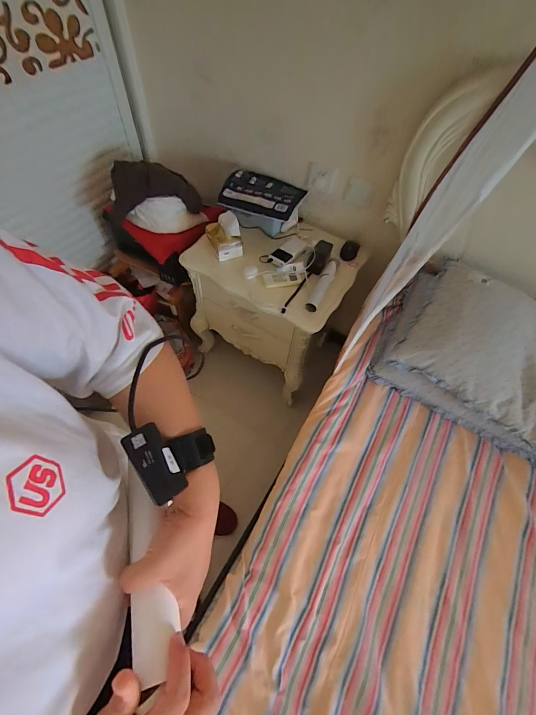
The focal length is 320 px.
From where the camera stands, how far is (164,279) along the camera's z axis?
4.423ft

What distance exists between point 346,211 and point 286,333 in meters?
0.521

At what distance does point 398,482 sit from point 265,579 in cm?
41.2

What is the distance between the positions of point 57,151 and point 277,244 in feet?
2.648

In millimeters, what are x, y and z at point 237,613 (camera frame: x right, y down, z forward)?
(-64, 535, 678)

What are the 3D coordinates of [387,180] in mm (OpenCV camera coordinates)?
(406, -600, 1101)

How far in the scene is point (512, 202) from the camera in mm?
882

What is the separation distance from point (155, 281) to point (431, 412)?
1.174m

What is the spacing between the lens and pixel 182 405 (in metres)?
0.343

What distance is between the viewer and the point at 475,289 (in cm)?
93.4

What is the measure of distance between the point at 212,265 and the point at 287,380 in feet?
1.894

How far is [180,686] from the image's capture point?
0.251 meters

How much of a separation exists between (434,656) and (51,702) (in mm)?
786

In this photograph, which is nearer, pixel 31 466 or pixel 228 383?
pixel 31 466

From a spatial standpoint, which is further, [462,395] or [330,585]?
[462,395]

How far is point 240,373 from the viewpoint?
63.35 inches

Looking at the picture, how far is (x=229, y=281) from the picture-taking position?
3.660ft

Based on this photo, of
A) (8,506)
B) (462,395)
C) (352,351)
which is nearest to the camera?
(8,506)

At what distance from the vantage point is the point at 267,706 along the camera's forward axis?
1.987 ft

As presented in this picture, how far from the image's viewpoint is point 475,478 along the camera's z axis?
0.884 metres

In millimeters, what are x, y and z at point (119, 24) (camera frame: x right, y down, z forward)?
(-391, -873, 851)

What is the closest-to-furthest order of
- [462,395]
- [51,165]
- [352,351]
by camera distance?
[462,395] < [352,351] < [51,165]

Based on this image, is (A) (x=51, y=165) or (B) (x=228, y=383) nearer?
(A) (x=51, y=165)
